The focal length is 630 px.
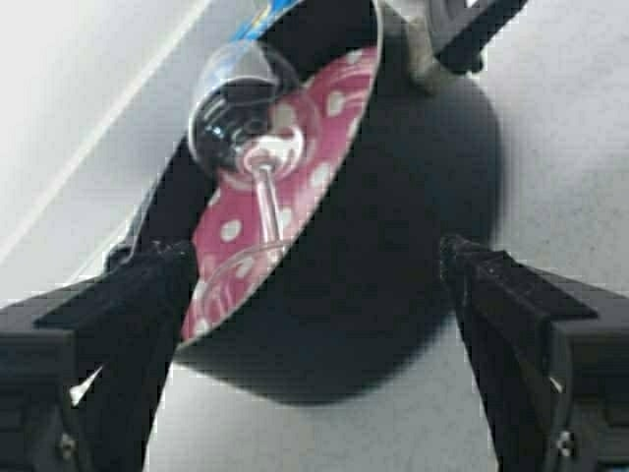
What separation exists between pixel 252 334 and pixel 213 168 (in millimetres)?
130

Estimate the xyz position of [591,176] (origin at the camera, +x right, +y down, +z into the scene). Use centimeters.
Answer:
(10.8, -1.8, 27.6)

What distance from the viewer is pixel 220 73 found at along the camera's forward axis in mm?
370

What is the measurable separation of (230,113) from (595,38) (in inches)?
7.85

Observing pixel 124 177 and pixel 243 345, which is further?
pixel 124 177

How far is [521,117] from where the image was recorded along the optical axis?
0.329 m

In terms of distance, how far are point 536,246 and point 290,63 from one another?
8.50 inches

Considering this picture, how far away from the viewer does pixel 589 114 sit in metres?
0.293

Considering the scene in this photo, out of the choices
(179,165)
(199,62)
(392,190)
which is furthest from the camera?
(199,62)

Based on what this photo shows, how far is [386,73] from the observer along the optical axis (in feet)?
0.898

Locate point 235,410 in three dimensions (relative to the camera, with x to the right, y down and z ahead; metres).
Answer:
(-0.069, 0.124, 0.408)

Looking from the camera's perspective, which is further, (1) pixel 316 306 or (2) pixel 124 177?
(2) pixel 124 177

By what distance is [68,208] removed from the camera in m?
0.814

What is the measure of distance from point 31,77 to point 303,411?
1.739 feet

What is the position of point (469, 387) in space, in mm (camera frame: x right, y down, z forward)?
(55, 73, 273)

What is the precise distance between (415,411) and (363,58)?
8.26 inches

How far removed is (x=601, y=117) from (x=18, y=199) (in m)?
0.762

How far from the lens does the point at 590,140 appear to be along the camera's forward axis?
28.6 cm

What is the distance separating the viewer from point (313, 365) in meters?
0.304

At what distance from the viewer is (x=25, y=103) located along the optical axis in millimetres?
714

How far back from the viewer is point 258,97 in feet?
1.200

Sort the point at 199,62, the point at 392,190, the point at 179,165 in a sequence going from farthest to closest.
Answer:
the point at 199,62
the point at 179,165
the point at 392,190

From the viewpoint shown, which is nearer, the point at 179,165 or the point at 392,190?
the point at 392,190
